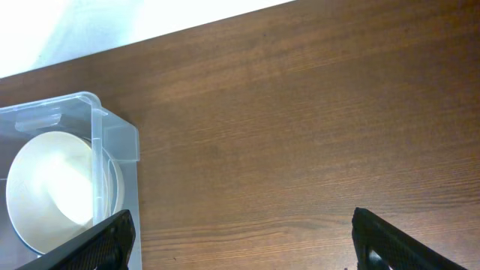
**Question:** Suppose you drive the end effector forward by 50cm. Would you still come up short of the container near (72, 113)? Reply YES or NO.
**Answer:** NO

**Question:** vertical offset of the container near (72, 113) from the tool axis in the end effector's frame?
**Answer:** 6.2cm down

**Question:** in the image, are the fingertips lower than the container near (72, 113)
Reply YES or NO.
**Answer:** YES

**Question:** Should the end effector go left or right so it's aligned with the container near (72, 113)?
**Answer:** Left!

